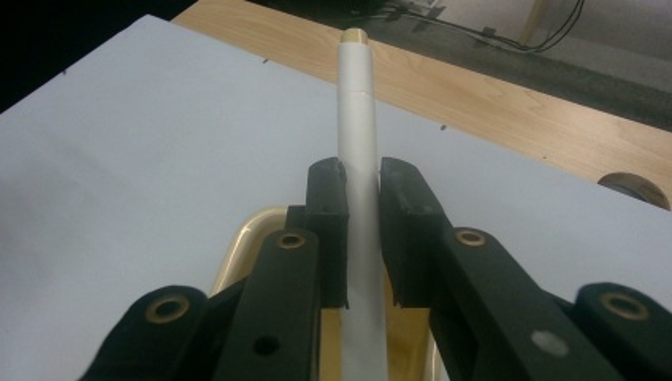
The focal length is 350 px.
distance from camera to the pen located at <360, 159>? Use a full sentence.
By my estimate, the pen located at <360, 159> is 10.0 cm from the camera.
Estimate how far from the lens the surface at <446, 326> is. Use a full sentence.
Seen from the camera, the surface at <446, 326> lies at a depth of 7.2 cm.
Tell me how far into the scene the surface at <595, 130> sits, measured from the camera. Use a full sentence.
From the viewpoint of this photo, the surface at <595, 130> is 30.4 cm away.
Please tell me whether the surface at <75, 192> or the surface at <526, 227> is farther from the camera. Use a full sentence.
Of the surface at <75, 192> and the surface at <526, 227>, the one sitting further away is the surface at <75, 192>.
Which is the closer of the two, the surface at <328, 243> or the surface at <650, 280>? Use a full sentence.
Of the surface at <328, 243> and the surface at <650, 280>, nearest the camera position is the surface at <328, 243>.
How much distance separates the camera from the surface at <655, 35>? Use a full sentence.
The surface at <655, 35> appears at a camera distance of 132.4 cm.
